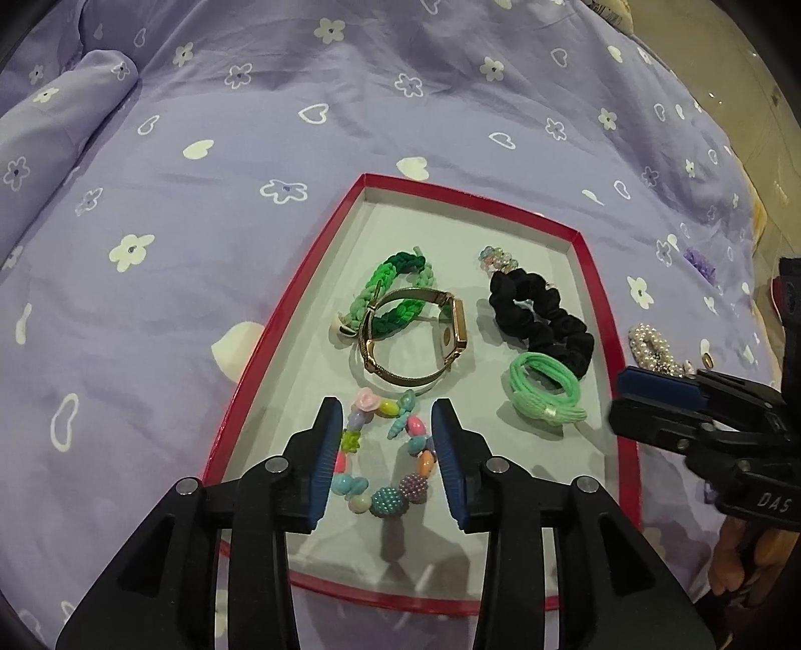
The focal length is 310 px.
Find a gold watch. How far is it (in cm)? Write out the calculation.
Pixel: (451, 312)
Endpoints: (357, 334), (466, 340)
Size in the image = sqrt((466 - 357)^2 + (340 - 334)^2) = 109 px
True size: about 5.8 cm
Depth = focal length * true size / size in the image = 310 * 5.8 / 109 = 16.5 cm
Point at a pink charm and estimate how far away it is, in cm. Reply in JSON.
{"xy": [415, 427], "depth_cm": 14.8}
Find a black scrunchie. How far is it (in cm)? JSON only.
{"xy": [565, 339], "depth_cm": 18.2}
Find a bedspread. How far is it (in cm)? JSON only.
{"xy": [257, 111], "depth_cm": 28.5}
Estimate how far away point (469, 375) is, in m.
0.175
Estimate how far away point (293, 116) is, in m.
0.292
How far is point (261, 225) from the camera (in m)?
0.213
